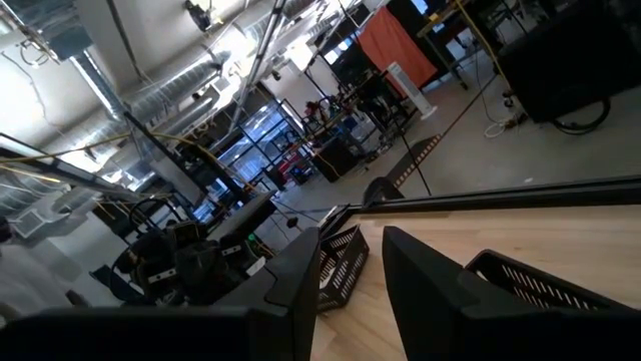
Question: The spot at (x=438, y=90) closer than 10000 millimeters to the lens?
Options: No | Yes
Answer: Yes

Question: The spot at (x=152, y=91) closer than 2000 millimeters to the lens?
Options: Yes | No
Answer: No

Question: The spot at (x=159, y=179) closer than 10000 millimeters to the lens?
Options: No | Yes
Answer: Yes

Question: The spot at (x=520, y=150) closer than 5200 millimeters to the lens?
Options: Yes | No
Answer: Yes

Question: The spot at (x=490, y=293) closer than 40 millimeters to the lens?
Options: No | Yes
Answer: No

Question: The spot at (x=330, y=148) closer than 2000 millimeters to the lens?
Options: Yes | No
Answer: No

